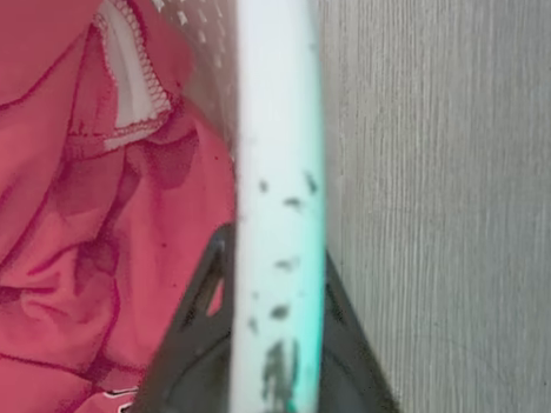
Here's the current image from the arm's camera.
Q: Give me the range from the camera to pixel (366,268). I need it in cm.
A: 24.8 cm
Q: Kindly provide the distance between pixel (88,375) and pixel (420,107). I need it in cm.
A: 16.5 cm
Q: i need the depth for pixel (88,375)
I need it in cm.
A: 19.1 cm
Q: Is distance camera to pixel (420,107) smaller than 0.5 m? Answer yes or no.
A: yes
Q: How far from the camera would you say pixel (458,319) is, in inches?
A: 9.7 in
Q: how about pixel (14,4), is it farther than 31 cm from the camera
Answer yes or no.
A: no
